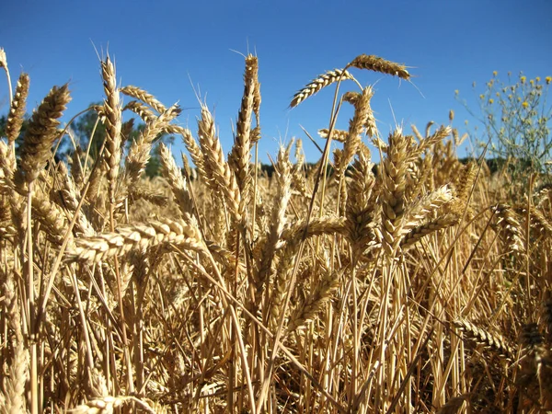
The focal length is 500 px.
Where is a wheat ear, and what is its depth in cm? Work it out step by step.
Position in the image: (112, 124)
Edges: (109, 58), (114, 201)
Apparent span = sqrt((114 - 109)**2 + (201 - 58)**2) = 143 px
True span ~ 9.0 cm
Distance = focal length * true span / apparent span = 500 * 9.0 / 143 = 31.5 cm
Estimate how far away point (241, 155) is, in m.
0.312
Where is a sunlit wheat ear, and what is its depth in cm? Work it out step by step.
Position in the image: (275, 222)
Edges: (258, 303), (286, 154)
Apparent span = sqrt((286 - 258)**2 + (303 - 154)**2) = 152 px
True span ~ 9.0 cm
Distance = focal length * true span / apparent span = 500 * 9.0 / 152 = 29.6 cm
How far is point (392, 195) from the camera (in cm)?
29.8
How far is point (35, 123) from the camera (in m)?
0.281
